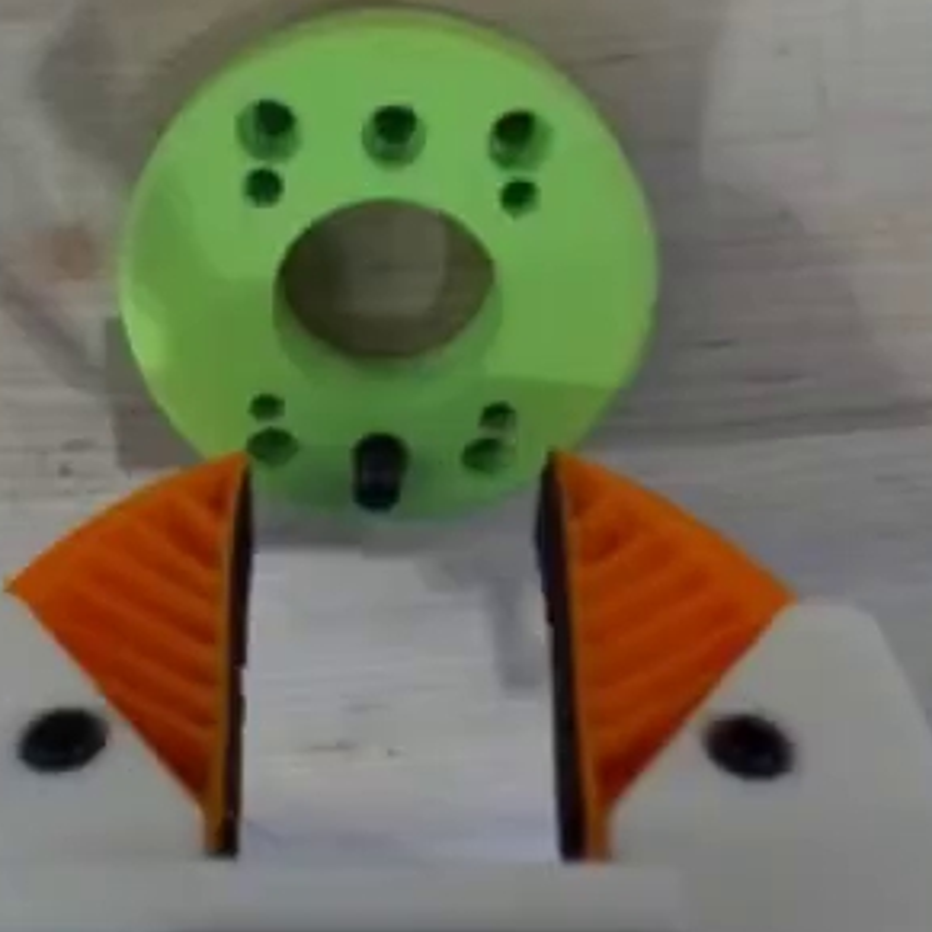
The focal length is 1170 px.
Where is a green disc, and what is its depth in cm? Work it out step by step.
Position in the image: (379, 110)
Edges: (202, 452), (569, 85)
Span in pixels = √((569 − 202)² + (452 − 85)²) = 519 px
Actual span ≈ 8.8 cm
Depth = focal length × actual span ÷ span in pixels = 1170 × 8.8 ÷ 519 = 19.8 cm
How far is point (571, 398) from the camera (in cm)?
20.2
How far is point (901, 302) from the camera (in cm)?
21.5
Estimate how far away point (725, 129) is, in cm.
19.9
